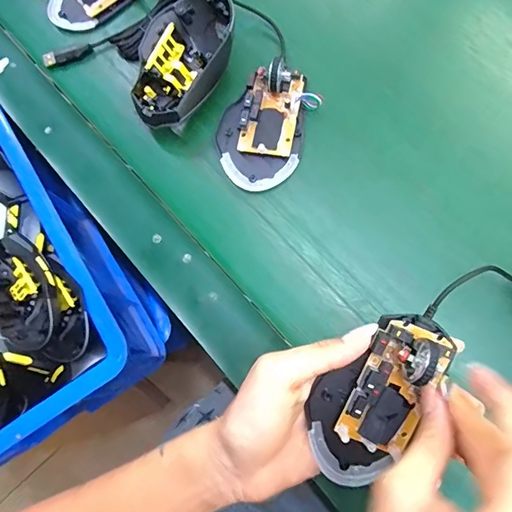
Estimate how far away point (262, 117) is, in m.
0.343
